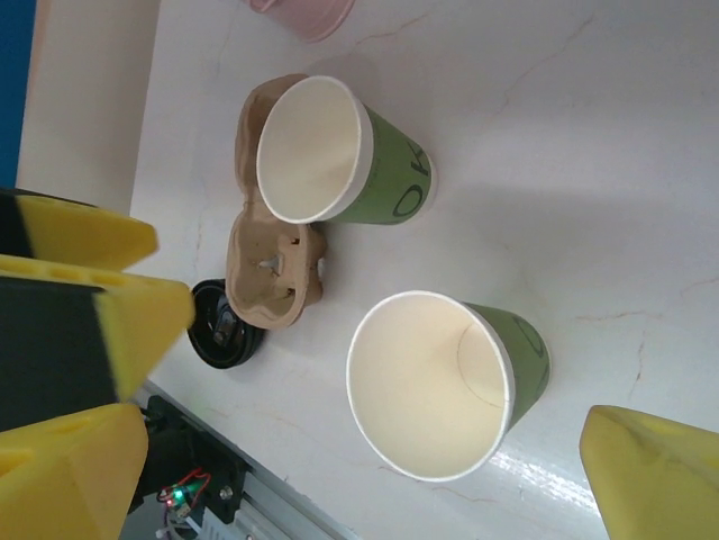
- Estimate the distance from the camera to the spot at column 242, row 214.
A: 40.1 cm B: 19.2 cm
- A: 40.1 cm
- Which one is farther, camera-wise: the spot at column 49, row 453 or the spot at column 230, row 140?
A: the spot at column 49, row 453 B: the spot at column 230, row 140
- B: the spot at column 230, row 140
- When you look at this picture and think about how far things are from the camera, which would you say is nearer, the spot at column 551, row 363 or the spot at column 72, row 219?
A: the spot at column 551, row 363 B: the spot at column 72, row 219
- B: the spot at column 72, row 219
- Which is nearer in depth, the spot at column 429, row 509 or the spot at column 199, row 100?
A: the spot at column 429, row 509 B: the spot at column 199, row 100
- A: the spot at column 429, row 509
